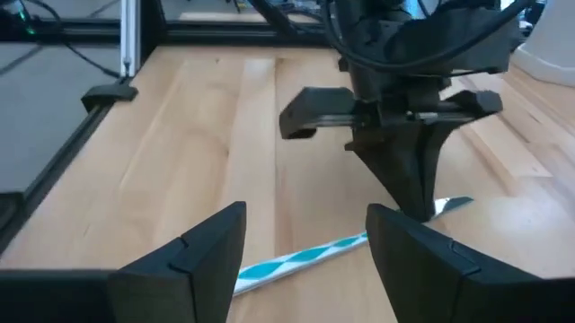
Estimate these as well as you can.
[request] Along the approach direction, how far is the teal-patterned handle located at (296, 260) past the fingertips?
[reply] approximately 72 mm
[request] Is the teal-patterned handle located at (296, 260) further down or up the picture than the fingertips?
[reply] down
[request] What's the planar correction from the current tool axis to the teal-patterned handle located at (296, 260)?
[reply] 3 mm to the left, 80 mm down
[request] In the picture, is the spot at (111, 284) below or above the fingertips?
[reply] below
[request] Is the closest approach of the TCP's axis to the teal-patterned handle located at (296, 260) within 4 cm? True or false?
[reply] false
